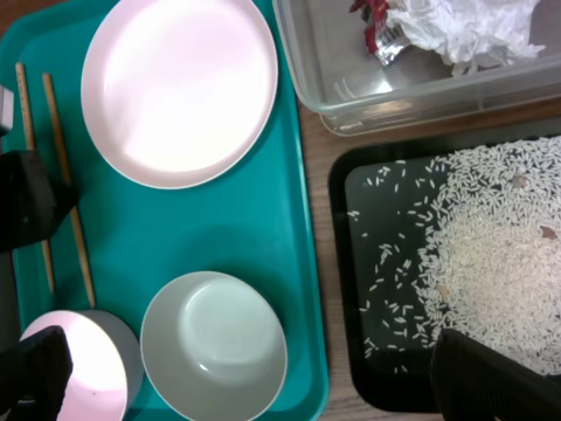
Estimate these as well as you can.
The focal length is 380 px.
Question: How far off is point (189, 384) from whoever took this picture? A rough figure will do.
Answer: 31 cm

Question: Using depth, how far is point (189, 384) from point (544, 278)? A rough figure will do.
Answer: 28 cm

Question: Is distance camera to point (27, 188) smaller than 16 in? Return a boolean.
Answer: true

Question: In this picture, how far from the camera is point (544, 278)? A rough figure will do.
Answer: 28 cm

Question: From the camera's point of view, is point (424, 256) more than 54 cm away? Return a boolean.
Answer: false

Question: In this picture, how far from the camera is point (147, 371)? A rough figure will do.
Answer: 30 cm

